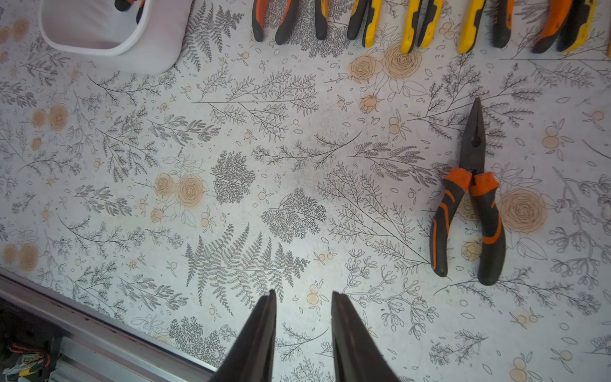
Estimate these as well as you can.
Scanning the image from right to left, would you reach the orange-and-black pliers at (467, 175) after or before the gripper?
before
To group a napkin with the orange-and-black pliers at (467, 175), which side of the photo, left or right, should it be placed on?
right
